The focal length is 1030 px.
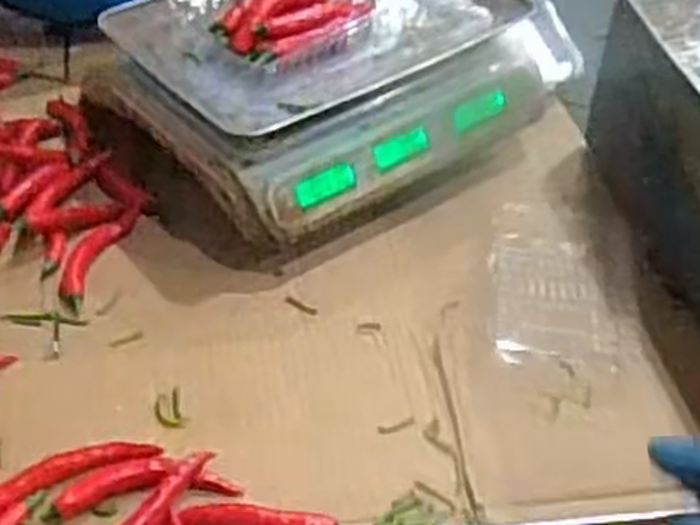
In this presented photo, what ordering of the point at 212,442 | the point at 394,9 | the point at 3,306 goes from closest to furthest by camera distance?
the point at 212,442 → the point at 3,306 → the point at 394,9

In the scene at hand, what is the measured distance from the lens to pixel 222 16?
873 mm

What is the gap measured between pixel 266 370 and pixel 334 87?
240 millimetres

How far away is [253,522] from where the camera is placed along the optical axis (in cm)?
63.9

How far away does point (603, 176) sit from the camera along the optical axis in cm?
93.0

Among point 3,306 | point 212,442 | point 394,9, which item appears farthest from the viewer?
point 394,9

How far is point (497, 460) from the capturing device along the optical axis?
2.320ft

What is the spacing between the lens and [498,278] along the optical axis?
82.7 cm

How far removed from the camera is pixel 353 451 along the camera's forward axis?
0.71 meters

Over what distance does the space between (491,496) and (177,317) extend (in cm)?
27.6

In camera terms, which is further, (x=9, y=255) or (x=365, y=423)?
(x=9, y=255)

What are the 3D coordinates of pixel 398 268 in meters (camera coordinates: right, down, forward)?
(0.040, 0.005, 0.859)

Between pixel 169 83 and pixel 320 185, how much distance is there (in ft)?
0.51

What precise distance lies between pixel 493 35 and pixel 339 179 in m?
0.20

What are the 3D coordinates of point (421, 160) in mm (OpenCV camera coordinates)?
(61, -88, 888)

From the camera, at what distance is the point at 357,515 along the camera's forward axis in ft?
2.21

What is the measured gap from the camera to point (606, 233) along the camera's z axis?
87.7cm

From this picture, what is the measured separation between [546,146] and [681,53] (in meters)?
0.20

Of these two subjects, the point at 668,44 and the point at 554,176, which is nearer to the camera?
the point at 668,44

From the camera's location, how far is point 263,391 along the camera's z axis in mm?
742

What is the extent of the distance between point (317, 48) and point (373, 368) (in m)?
0.28

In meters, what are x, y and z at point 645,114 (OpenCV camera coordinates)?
(0.245, -0.123, 0.869)

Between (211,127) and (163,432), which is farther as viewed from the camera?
(211,127)
